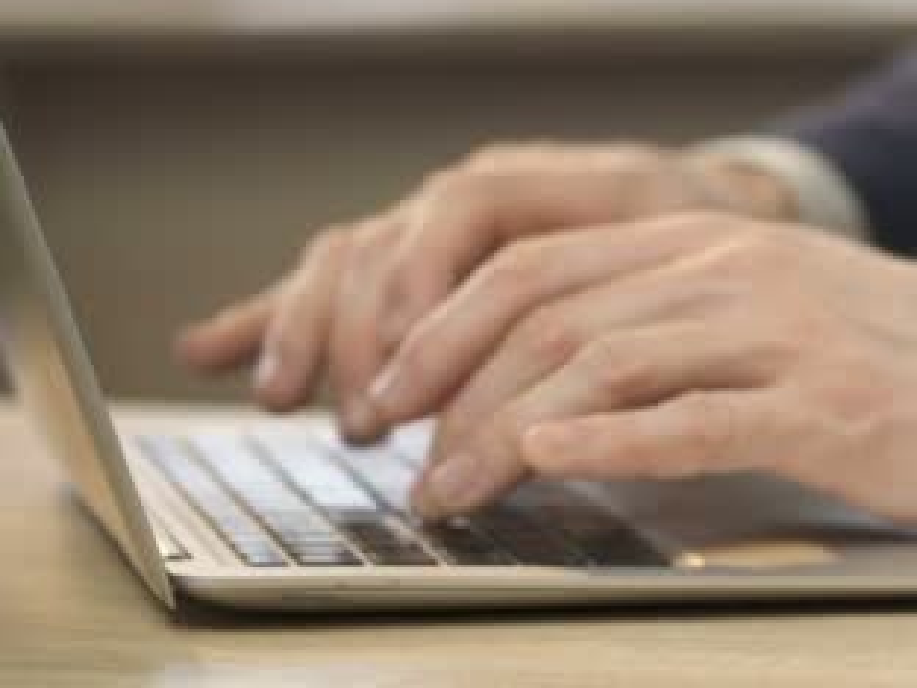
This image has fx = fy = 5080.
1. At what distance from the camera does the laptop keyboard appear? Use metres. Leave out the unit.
1.26
